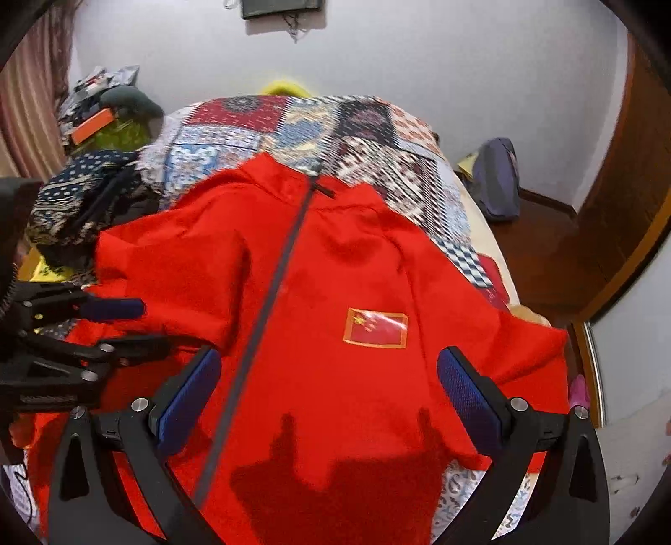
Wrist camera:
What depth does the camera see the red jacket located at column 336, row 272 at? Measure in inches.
about 11.1 in
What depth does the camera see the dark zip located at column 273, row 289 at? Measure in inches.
about 10.3 in
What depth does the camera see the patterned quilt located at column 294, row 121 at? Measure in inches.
about 22.2 in
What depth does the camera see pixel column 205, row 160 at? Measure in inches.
about 19.1 in
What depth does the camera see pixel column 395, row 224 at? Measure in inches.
about 12.5 in
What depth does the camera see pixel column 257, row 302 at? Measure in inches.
about 9.8 in
